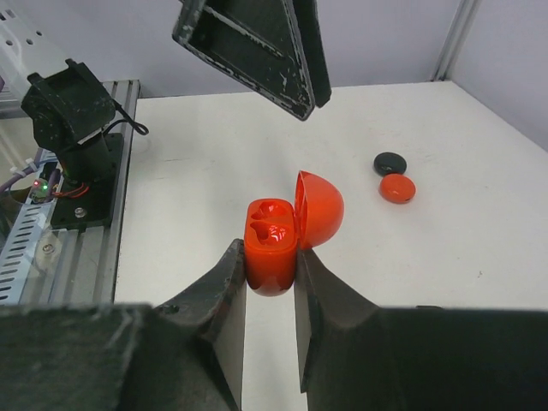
Prompt: hey which is further back, the spot at pixel [247, 28] or the spot at pixel [36, 119]
Response: the spot at pixel [36, 119]

Prompt: Work out how far the spot at pixel [358, 60] is from the camera's viewpoint.
Response: approx. 76.4cm

Prompt: Does the spot at pixel [16, 194] or the spot at pixel [233, 288] sit farther from the camera?
Response: the spot at pixel [16, 194]

Prompt: How far back is the spot at pixel [252, 112] relative to the spot at pixel [353, 201], as seen by the camera?
Response: approx. 15.4cm

Prompt: dist the spot at pixel [247, 28] to the spot at pixel [36, 119]?
Response: approx. 31.3cm

Prompt: How far are the spot at pixel [233, 288] and the spot at pixel [16, 194] from each other?
Response: approx. 50.4cm

